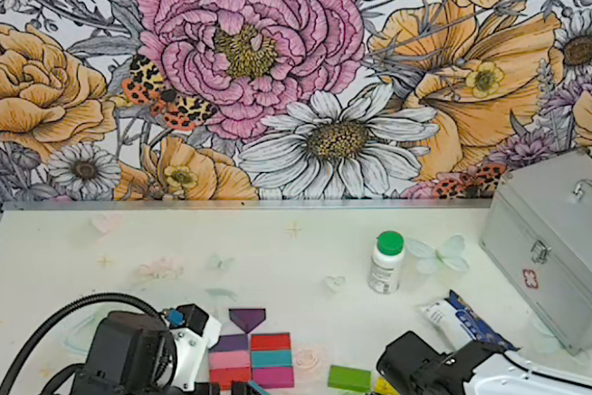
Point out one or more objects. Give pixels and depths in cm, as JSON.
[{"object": "silver metal case", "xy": [553, 230], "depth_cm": 99.2}, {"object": "white bottle green cap", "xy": [383, 273], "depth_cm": 107.7}]
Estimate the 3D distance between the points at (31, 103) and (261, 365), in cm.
56.3
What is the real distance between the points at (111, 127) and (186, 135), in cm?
12.3
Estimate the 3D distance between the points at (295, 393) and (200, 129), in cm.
47.1
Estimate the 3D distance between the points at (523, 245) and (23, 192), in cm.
88.1
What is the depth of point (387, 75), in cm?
107.7
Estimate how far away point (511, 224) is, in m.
1.060
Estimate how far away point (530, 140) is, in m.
1.183
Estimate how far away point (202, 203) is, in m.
1.282
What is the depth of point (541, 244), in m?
1.013
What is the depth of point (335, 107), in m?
1.123
